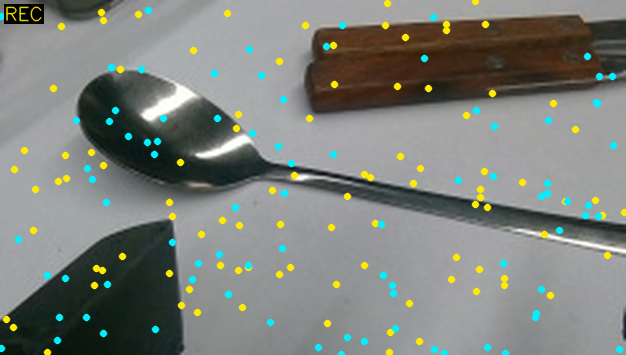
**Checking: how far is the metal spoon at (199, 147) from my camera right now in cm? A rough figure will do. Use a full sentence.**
The depth at the metal spoon at (199, 147) is 16 centimetres.

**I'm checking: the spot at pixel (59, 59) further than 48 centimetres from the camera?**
no

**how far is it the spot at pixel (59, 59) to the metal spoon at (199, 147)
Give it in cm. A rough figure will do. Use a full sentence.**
A straight line from the spot at pixel (59, 59) to the metal spoon at (199, 147) would be 8 centimetres long.

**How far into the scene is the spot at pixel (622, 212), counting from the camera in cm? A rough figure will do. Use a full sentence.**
Judging by eye, the spot at pixel (622, 212) is 15 centimetres from the camera.

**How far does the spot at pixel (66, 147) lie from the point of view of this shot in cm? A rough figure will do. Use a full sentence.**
The distance from the camera to the spot at pixel (66, 147) is 17 centimetres.

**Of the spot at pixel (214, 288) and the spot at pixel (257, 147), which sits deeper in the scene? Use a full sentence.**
Between the spot at pixel (257, 147) and the spot at pixel (214, 288), the one that lies farther from the camera is the spot at pixel (257, 147).

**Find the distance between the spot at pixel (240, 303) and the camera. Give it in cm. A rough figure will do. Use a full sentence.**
The spot at pixel (240, 303) appears at a camera distance of 14 centimetres.

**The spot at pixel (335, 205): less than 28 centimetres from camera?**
yes

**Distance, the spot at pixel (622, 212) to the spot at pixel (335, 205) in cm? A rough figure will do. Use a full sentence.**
The direct distance between the spot at pixel (622, 212) and the spot at pixel (335, 205) works out to 8 centimetres.

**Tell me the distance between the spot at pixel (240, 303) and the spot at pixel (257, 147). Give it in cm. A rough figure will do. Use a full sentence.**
distance from the spot at pixel (240, 303) to the spot at pixel (257, 147) is roughly 5 centimetres

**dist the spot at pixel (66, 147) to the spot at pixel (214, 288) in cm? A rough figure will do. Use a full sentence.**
The spot at pixel (214, 288) lies at a distance from the spot at pixel (66, 147) of about 7 centimetres.

